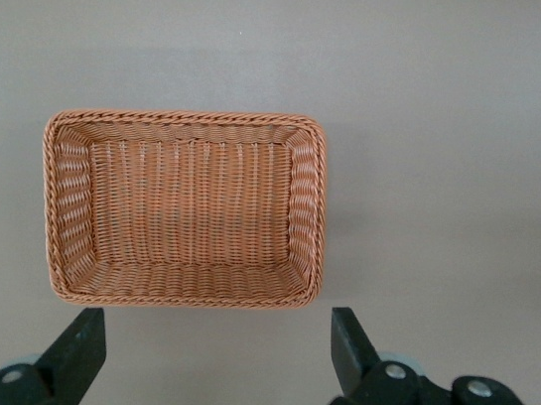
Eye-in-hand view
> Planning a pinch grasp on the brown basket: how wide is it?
Approximately 237 millimetres
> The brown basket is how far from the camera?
Approximately 526 millimetres
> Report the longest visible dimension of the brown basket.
Approximately 335 millimetres
